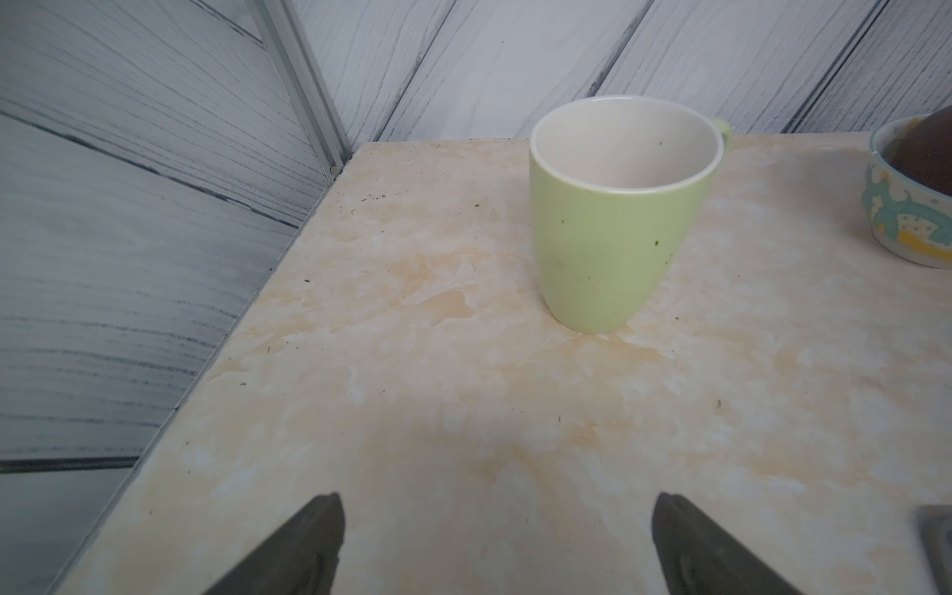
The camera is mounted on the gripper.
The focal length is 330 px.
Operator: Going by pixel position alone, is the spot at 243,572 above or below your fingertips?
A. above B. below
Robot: B
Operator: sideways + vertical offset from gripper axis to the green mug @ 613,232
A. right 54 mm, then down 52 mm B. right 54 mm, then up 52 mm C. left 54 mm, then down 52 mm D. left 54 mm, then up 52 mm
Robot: B
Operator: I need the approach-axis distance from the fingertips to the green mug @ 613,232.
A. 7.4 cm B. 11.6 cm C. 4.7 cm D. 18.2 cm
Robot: A
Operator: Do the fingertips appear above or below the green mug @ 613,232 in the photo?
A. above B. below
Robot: B
